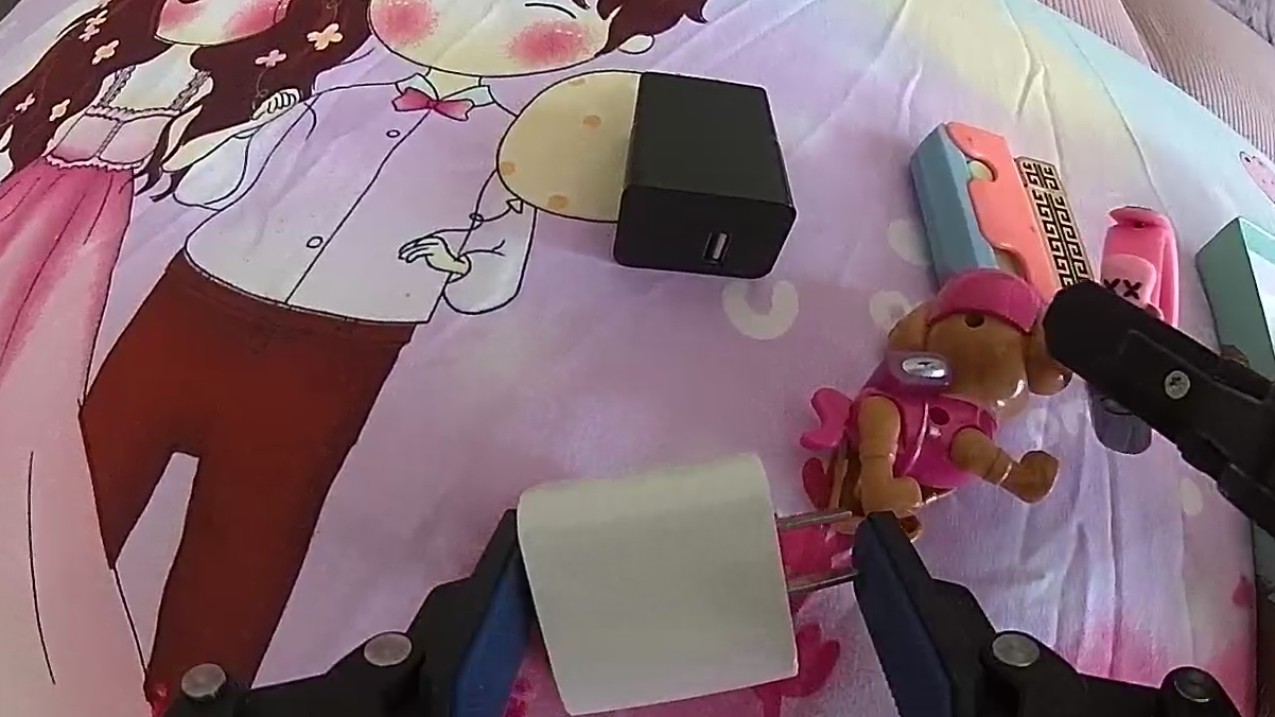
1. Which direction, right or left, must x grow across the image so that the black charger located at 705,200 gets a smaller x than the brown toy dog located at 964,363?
Right.
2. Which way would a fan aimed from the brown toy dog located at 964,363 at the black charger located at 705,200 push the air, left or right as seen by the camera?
Left.
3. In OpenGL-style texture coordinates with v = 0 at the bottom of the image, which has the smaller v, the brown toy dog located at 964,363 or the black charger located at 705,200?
The brown toy dog.
